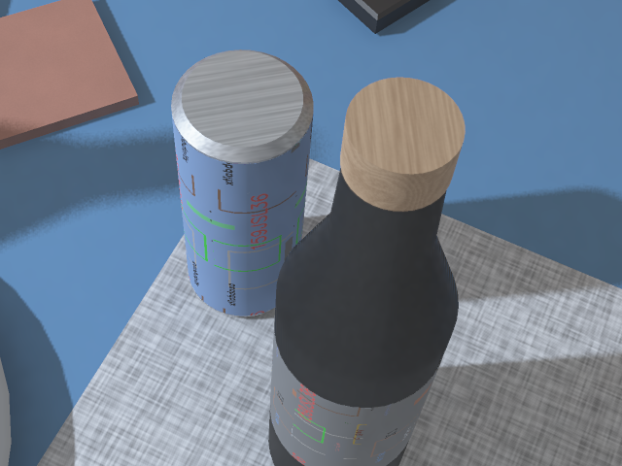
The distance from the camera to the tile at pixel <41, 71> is 53.9 centimetres.
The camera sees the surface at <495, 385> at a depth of 46.9 centimetres.
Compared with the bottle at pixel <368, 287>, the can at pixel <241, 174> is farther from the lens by 8.0 centimetres.
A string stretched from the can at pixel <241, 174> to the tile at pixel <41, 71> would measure 21.2 centimetres.
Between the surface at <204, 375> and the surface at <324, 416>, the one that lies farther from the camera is the surface at <204, 375>.
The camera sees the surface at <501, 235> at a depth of 51.1 centimetres.
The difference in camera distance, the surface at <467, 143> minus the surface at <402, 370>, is 22.2 centimetres.
